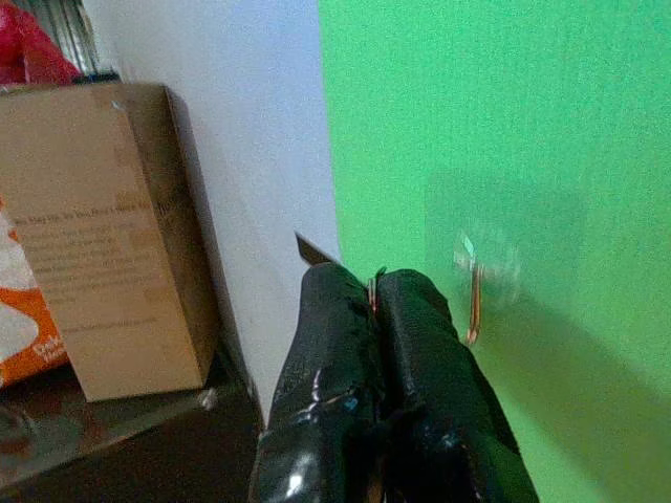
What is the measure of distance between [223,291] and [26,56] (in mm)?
733

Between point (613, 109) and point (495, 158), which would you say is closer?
point (613, 109)

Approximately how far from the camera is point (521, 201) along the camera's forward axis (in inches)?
4.09

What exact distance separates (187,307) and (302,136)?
0.385m

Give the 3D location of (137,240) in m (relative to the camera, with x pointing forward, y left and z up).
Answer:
(0.494, 0.231, 0.007)

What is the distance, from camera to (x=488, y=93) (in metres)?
0.105

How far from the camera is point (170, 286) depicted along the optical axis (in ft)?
1.684

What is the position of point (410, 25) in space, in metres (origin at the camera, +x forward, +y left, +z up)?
(0.124, -0.023, 0.066)

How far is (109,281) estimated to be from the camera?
50.7 cm

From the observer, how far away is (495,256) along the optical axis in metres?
0.115

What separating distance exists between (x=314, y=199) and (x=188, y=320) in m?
0.374

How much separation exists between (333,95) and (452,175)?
0.080 meters

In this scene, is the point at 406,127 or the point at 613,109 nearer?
the point at 613,109

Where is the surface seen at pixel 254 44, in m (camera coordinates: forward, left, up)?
(0.254, 0.048, 0.123)

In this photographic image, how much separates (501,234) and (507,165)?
0.018 m

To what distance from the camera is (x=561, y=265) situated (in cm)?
9.8

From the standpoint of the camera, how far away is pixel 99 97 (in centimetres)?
45.1

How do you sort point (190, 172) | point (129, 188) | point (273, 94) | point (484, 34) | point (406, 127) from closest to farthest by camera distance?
point (484, 34) < point (406, 127) < point (273, 94) < point (129, 188) < point (190, 172)

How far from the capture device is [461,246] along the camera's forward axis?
12.6 centimetres

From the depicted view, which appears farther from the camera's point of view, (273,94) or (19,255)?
(19,255)

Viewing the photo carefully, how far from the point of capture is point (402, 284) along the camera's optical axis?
0.307ft

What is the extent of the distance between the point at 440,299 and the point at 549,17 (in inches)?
2.53

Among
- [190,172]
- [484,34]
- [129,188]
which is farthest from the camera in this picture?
[190,172]
